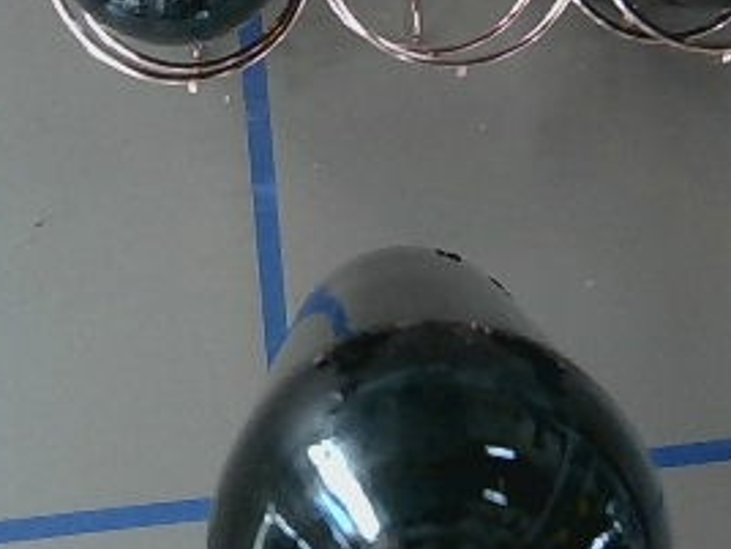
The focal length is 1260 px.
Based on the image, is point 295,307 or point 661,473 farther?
point 661,473

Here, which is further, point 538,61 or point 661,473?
point 661,473

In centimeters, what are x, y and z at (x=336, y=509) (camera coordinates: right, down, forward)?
(-0.4, 3.2, 17.8)

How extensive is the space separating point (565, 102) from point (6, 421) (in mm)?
270

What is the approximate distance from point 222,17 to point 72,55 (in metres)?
0.180

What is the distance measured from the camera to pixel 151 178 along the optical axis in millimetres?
517

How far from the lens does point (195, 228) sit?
1.718 feet

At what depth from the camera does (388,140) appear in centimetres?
52.1

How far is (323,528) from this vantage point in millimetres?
178

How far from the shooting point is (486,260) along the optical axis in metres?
0.537

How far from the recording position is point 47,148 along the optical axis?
51.1 centimetres

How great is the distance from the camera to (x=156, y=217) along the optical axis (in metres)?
0.521

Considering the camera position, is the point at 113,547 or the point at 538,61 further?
the point at 113,547

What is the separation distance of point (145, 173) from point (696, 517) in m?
0.287

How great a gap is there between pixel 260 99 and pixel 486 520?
1.193 ft

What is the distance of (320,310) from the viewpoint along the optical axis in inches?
10.21

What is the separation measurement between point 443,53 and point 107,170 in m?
0.145

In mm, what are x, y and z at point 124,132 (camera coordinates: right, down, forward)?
(-98, -58, 512)

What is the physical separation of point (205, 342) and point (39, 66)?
5.24 inches

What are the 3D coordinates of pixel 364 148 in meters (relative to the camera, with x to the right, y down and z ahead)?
(-0.001, -0.052, 0.521)

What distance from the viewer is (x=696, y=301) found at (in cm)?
54.9
